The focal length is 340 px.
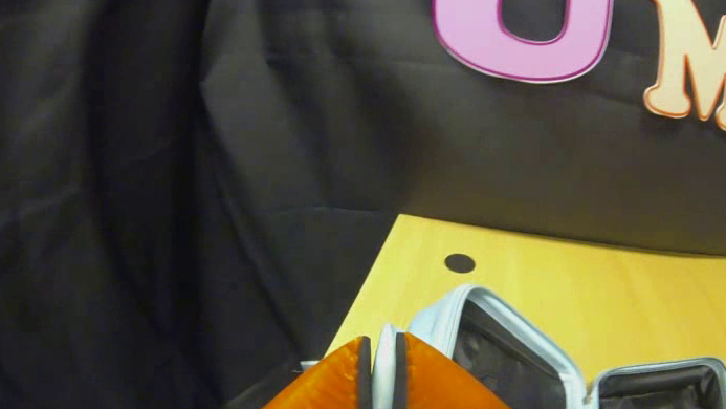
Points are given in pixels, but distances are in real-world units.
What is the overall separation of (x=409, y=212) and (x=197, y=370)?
2.131 feet

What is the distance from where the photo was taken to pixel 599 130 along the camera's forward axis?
45.2 centimetres

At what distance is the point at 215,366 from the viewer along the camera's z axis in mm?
681

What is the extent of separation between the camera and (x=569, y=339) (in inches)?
14.56

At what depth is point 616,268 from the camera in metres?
0.49

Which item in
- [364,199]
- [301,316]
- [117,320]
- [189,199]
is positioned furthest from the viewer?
[301,316]

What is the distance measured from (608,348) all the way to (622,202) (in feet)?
1.07

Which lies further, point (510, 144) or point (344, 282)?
point (344, 282)

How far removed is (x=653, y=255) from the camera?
1.659 feet

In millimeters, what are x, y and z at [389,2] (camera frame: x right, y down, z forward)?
(36, -375, 458)

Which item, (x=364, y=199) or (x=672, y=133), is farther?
(x=364, y=199)

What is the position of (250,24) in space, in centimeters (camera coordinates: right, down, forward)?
(-22.2, -38.5, 53.2)

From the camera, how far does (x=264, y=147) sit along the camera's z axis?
2.121 ft

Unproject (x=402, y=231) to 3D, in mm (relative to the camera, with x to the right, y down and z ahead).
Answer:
(75, 58, 626)

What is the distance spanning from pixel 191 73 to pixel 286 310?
2.296 feet

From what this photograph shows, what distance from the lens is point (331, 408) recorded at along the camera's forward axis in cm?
8.7

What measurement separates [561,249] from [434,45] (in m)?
0.48

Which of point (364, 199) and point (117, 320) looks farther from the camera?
point (364, 199)

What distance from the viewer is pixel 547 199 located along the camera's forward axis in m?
0.56

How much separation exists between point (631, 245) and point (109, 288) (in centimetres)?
100.1

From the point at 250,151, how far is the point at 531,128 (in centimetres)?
53.3

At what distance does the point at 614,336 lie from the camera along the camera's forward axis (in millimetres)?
357

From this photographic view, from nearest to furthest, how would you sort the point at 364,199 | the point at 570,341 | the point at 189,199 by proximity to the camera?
the point at 570,341
the point at 189,199
the point at 364,199
